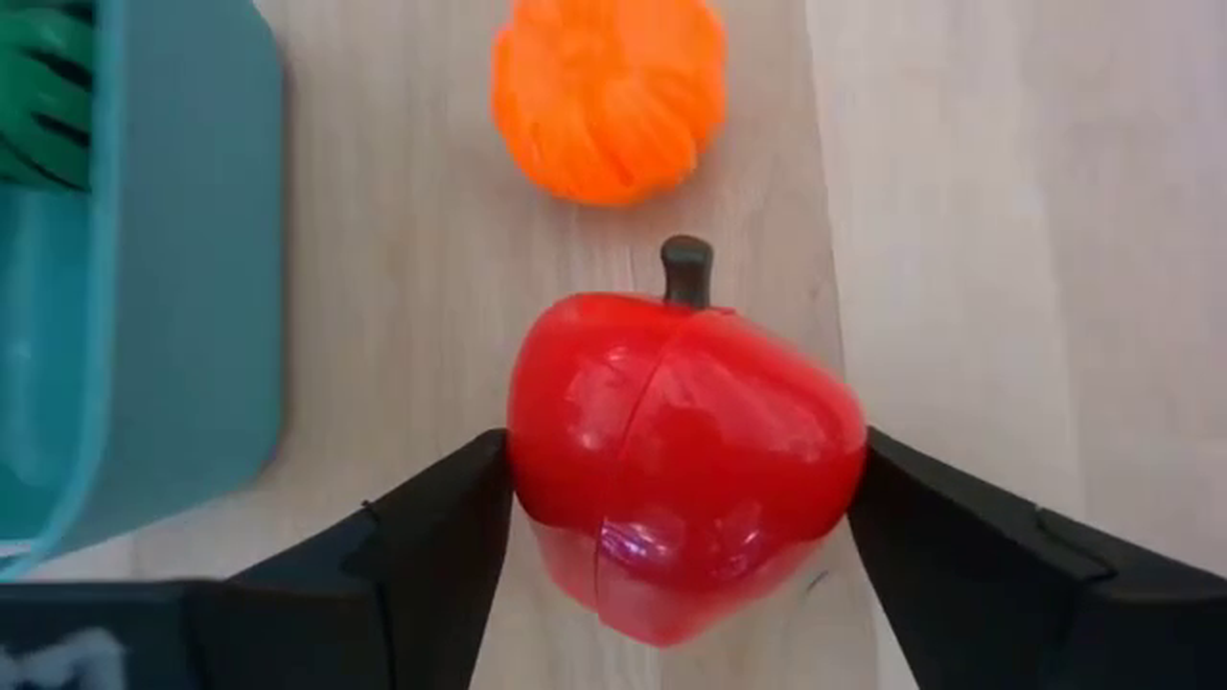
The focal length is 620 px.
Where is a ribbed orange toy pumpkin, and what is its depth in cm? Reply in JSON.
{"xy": [606, 64], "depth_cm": 11.5}
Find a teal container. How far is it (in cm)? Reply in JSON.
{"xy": [138, 259], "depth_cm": 11.6}
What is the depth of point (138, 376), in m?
0.114
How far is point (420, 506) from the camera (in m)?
0.073
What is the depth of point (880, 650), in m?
0.133
